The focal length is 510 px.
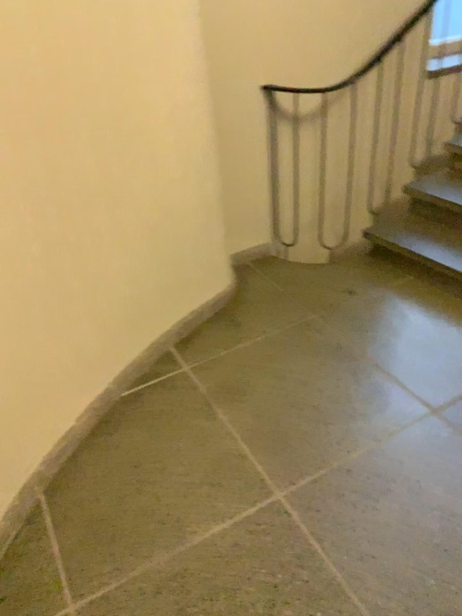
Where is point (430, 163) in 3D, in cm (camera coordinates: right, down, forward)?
(130, -89, 327)

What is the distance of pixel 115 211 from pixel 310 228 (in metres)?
1.45

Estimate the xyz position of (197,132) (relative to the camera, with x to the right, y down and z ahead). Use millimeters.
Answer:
(-130, -673, 2021)

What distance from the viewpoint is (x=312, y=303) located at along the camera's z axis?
252 centimetres

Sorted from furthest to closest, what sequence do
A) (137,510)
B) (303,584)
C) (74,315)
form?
1. (74,315)
2. (137,510)
3. (303,584)

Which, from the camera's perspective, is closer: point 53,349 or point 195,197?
point 53,349

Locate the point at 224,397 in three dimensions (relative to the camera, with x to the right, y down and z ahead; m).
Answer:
(-0.02, 0.38, 2.02)

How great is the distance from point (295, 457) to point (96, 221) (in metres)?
1.06

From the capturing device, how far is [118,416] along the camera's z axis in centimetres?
197

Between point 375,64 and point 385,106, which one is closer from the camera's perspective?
point 375,64

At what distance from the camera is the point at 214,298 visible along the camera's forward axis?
96.0 inches

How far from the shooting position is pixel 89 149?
5.35 ft

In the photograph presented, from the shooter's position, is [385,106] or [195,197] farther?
[385,106]

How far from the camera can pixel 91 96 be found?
159 cm

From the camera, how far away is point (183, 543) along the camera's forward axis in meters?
1.51

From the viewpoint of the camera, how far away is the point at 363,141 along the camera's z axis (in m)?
2.90

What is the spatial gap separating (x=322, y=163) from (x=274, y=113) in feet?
1.45

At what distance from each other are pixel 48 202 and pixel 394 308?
165cm

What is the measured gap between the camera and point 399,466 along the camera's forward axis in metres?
1.68

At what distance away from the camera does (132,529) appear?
1564 mm

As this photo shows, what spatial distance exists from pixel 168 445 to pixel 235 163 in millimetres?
1448

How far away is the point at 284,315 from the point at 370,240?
786 millimetres

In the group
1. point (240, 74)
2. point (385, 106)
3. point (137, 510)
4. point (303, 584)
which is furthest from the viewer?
point (385, 106)
